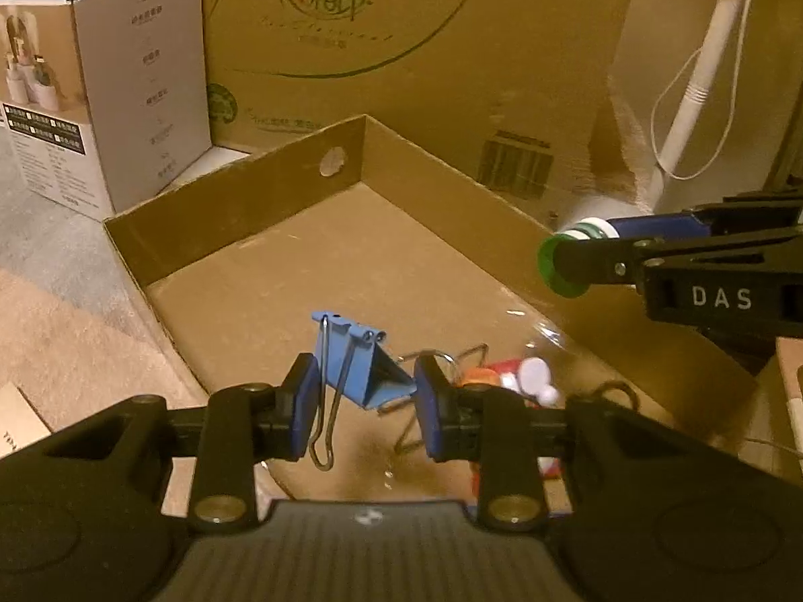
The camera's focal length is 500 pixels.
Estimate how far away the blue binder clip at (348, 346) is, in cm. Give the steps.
Actual size ≈ 3.4 cm
Edges: (327, 311), (384, 404)
Apparent size = √((384 - 327)² + (404 - 311)²) = 109 px
Depth = focal length × actual size / apparent size = 500 × 3.4 / 109 = 15.6 cm
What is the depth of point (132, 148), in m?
0.34
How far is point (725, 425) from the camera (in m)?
0.23
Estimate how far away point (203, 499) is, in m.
0.06
